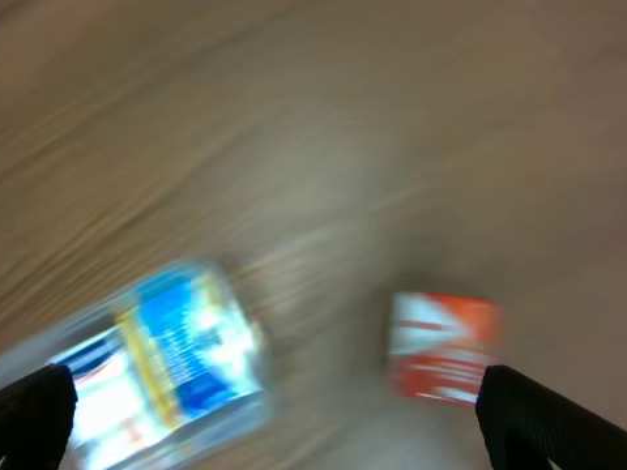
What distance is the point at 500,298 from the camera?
1.268 feet

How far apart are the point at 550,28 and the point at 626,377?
31.0 cm

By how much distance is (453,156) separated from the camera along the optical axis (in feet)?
1.303

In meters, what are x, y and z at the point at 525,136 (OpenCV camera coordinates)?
(0.187, -0.088, 0.395)

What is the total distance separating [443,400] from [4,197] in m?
0.469

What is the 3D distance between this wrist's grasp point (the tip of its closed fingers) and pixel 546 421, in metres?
0.053

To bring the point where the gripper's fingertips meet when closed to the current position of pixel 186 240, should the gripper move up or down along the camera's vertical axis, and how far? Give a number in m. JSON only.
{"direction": "up", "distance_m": 0.029}

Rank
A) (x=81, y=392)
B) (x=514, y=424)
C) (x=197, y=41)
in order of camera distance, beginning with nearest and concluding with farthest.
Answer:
(x=514, y=424)
(x=81, y=392)
(x=197, y=41)

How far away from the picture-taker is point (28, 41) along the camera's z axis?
42.8 centimetres

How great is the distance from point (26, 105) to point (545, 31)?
20.34 inches

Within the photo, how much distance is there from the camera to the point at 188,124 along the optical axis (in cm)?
41.2

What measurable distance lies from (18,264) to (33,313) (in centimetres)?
5.4

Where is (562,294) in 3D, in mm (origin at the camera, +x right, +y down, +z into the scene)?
(212, 51, 385)

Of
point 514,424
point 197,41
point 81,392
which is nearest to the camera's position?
point 514,424

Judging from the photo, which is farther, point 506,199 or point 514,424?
point 506,199

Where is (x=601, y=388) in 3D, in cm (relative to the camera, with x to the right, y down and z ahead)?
(23.9, 12.8, 37.8)

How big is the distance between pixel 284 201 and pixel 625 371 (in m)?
0.322

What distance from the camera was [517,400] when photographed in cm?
8.3

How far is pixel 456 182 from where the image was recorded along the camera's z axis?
15.56 inches

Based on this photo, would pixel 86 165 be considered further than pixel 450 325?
Yes

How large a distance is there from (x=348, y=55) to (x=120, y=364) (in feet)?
1.149

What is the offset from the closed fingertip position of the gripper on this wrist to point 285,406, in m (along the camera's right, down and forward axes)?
(-0.017, 0.123, 0.294)

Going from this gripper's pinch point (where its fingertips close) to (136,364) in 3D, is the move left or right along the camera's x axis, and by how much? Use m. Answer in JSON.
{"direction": "left", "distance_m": 0.141}

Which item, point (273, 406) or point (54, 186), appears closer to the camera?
point (273, 406)

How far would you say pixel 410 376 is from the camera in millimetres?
356

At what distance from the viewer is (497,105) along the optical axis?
1.307ft

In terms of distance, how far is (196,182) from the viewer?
16.03 inches
